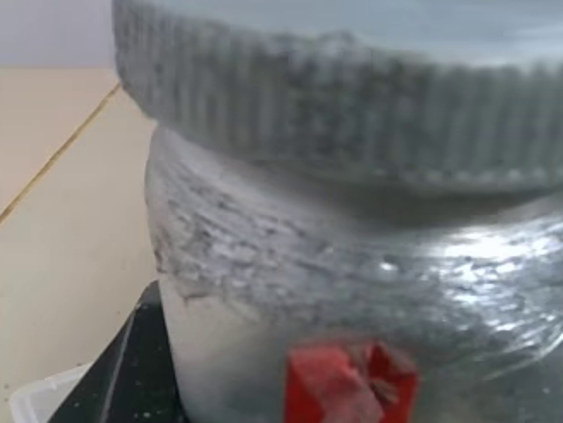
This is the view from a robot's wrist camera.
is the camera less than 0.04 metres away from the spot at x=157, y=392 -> no
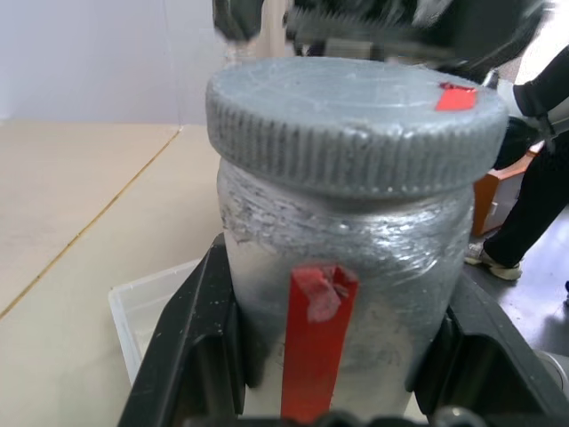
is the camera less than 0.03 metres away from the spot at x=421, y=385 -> no
